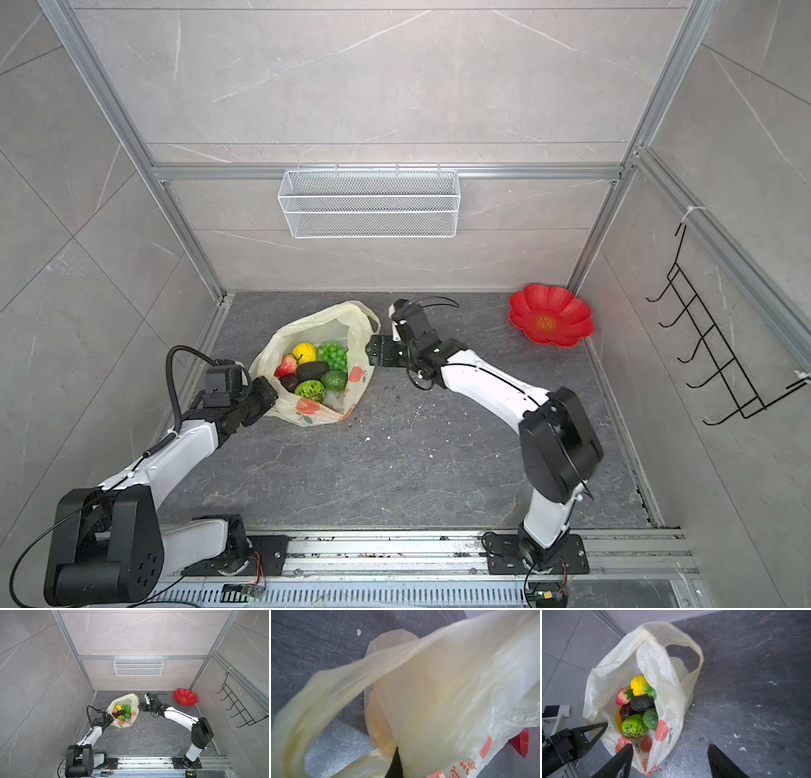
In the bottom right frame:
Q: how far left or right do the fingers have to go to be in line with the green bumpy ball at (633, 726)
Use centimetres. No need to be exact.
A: That's 10 cm left.
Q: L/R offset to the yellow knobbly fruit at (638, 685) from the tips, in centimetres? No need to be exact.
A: 10 cm left, roughly.
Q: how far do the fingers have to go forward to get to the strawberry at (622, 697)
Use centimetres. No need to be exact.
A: Around 21 cm to go.
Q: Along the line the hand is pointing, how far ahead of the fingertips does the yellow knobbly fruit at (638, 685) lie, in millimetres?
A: It's 214 mm.
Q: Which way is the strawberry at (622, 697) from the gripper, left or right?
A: For the strawberry at (622, 697), it's left.
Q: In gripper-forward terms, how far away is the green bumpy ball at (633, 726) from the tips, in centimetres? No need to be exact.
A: 14 cm along the approach axis.
